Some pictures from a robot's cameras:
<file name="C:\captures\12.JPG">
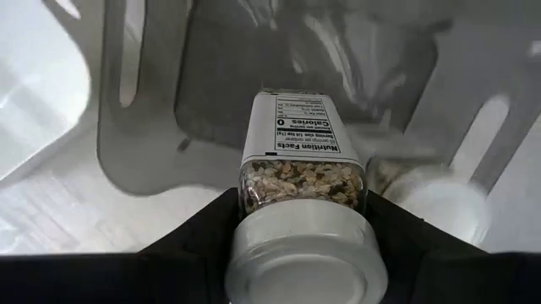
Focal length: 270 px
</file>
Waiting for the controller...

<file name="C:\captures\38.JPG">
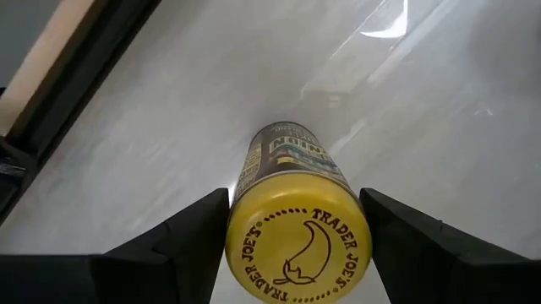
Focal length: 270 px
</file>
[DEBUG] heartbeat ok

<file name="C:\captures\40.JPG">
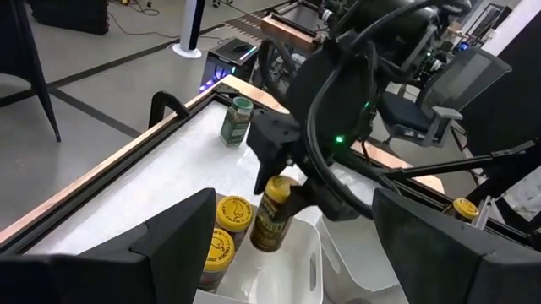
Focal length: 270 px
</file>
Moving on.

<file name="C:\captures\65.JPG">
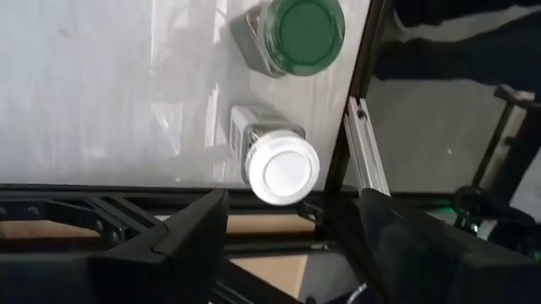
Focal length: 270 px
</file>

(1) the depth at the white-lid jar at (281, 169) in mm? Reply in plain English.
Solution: Around 164mm.
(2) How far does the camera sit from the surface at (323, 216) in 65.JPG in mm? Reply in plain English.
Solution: It's about 273mm away.
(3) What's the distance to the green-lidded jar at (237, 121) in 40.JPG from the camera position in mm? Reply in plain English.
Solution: The depth is 588mm.
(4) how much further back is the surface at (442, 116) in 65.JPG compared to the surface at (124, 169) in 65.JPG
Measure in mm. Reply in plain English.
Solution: Close to 720mm.
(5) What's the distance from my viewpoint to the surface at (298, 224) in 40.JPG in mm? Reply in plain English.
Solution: About 434mm from the camera.
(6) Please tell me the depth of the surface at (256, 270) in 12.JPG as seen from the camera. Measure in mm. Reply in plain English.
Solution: 68mm.
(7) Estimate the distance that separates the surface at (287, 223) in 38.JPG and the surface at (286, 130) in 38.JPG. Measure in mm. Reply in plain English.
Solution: Estimated: 82mm.
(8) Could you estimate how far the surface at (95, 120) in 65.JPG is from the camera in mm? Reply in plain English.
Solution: 227mm from the camera.
